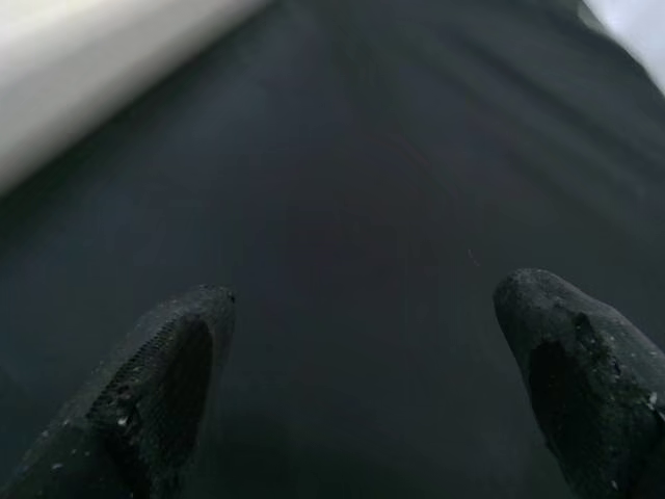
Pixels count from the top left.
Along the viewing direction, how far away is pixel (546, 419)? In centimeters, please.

Roughly 7.8 centimeters.

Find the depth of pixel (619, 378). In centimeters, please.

Roughly 6.1 centimeters.

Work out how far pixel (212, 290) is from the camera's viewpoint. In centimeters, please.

Pixel (212, 290) sits about 9.4 centimeters away.

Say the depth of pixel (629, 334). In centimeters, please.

About 6.7 centimeters.

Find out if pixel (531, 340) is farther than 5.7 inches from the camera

no

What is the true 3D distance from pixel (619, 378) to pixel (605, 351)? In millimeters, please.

4 millimeters or so.

